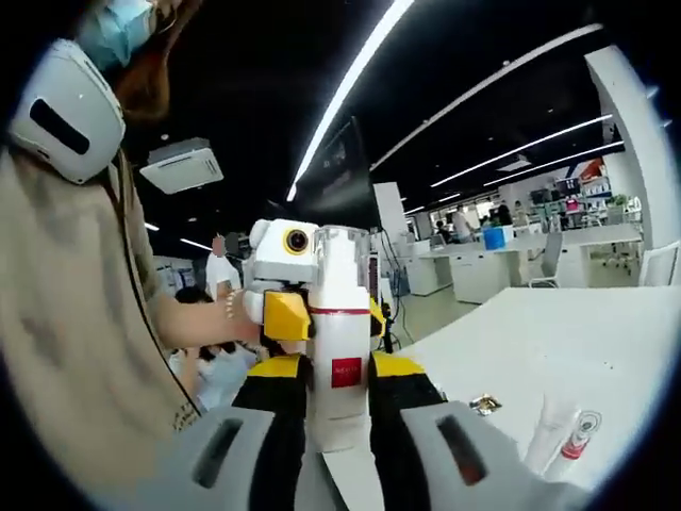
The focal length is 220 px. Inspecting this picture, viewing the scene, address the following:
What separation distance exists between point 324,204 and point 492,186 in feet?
19.176

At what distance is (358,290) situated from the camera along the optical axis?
10.9 cm

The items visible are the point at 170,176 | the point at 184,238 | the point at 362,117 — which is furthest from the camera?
the point at 184,238

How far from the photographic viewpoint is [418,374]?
0.268ft

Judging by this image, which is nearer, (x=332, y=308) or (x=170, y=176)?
(x=332, y=308)

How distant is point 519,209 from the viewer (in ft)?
12.780

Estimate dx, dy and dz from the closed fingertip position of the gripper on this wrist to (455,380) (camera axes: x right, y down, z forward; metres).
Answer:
(0.300, 0.276, 0.337)

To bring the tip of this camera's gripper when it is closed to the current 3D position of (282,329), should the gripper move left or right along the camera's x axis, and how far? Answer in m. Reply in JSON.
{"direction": "left", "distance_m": 0.041}

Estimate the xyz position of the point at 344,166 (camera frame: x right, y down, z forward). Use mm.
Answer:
(19, -276, 660)

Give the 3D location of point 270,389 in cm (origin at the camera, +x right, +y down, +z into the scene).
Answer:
(-2.6, 5.1, 7.2)

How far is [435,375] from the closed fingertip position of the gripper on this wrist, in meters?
0.552

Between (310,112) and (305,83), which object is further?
(310,112)

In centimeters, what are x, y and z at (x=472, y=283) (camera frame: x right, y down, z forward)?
(182.9, 38.7, 263.0)

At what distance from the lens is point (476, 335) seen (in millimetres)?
654

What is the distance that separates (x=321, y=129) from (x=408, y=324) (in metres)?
2.616

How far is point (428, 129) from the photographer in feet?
9.521

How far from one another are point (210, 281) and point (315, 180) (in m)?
1.278

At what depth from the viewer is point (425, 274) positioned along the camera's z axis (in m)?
3.682

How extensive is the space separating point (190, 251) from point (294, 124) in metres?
4.287

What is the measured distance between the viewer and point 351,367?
3.88 inches

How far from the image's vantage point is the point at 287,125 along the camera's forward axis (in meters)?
2.277

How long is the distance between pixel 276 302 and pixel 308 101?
97.53 inches

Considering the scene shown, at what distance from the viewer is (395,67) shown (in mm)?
1592

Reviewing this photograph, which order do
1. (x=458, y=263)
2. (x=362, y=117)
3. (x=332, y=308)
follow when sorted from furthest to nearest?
(x=458, y=263) > (x=362, y=117) > (x=332, y=308)

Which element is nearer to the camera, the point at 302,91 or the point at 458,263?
the point at 302,91

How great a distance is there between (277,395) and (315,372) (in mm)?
29

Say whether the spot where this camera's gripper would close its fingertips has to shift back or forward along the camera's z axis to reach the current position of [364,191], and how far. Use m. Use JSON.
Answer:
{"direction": "forward", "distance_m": 0.471}
